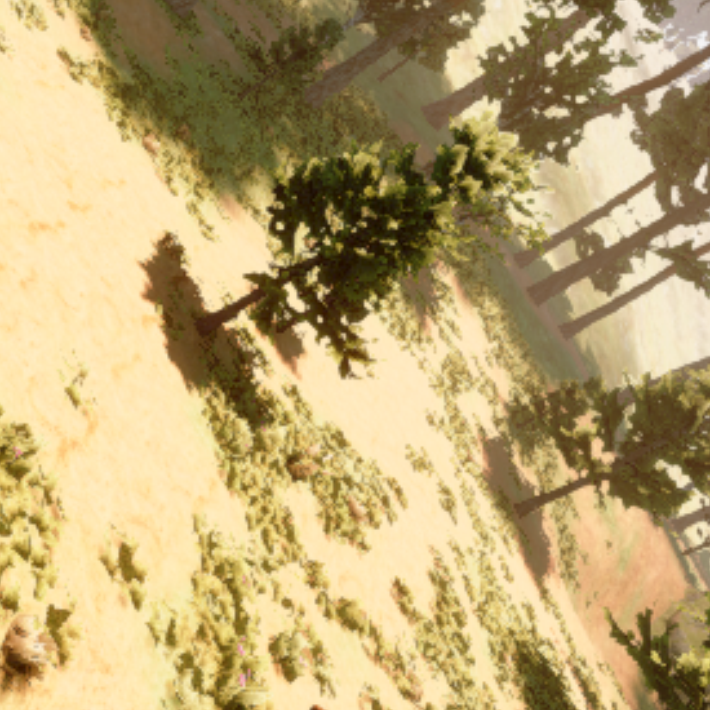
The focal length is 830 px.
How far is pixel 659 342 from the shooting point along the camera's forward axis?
3339 inches

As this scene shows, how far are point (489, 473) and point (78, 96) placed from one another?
1936 centimetres

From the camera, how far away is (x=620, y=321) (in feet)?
224

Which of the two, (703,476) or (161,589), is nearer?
(161,589)

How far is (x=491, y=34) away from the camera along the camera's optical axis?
61028mm

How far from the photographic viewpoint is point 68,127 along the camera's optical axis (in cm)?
1357

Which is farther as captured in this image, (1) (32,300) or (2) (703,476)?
(2) (703,476)

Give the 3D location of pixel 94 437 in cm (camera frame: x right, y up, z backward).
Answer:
(-299, -91, -950)

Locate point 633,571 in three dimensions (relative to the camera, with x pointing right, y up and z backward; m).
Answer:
(11.20, -8.42, -39.75)

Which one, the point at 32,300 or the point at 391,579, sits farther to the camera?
the point at 391,579

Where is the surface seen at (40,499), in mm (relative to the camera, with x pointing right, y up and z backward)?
(-3010, -1339, -7960)

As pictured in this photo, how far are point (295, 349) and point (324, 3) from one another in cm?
2542

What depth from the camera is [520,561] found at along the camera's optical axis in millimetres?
27381

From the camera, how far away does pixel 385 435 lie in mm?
21716

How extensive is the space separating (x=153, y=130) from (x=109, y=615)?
1200 cm

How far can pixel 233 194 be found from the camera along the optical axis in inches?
853

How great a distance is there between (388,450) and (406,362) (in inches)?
234

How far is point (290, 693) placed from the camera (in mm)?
11684

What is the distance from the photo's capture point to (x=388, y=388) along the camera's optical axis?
23755mm

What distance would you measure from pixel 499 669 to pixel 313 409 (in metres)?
6.40

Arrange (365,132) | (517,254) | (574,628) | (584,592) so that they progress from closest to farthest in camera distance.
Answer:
(574,628)
(365,132)
(584,592)
(517,254)

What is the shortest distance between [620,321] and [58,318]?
6326 centimetres

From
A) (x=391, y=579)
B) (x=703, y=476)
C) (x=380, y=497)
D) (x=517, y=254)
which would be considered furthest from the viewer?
(x=517, y=254)
